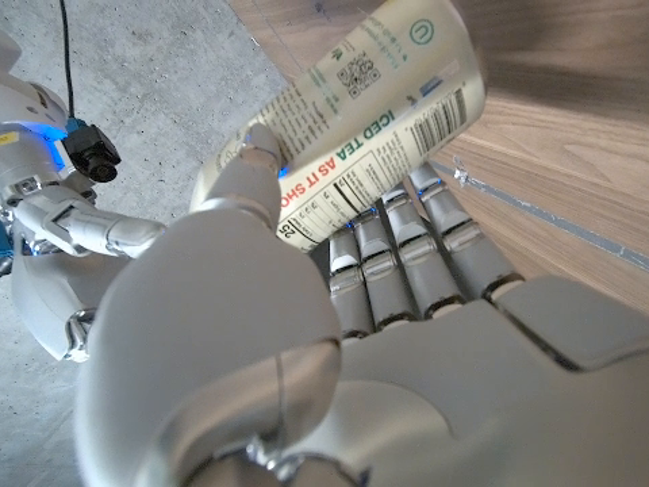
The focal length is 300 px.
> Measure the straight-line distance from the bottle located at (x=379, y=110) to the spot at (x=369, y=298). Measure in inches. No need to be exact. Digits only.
3
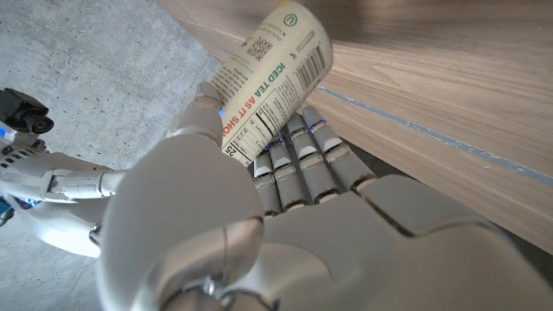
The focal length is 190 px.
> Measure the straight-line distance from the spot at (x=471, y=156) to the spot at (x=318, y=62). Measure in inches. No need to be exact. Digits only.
10
